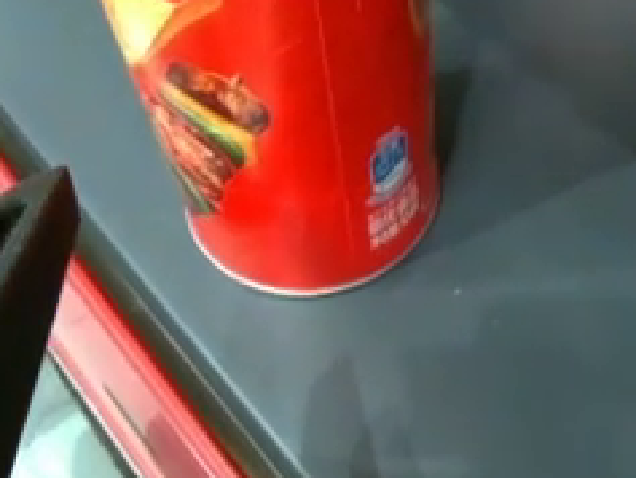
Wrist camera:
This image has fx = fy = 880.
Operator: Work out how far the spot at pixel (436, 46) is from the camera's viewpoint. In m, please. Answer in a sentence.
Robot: Looking through the camera, the spot at pixel (436, 46) is about 0.280 m away.
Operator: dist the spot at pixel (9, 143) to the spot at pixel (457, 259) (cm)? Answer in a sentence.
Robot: Measured point to point, the spot at pixel (9, 143) and the spot at pixel (457, 259) are 14.6 cm apart.
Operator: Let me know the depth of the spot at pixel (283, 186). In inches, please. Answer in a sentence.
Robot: In this image, the depth of the spot at pixel (283, 186) is roughly 7.6 in.
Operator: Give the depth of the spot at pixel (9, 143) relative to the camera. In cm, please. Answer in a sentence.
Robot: The distance from the camera to the spot at pixel (9, 143) is 28.0 cm.
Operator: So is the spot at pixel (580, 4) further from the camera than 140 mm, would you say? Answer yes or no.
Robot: yes
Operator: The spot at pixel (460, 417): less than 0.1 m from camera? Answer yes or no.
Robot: no
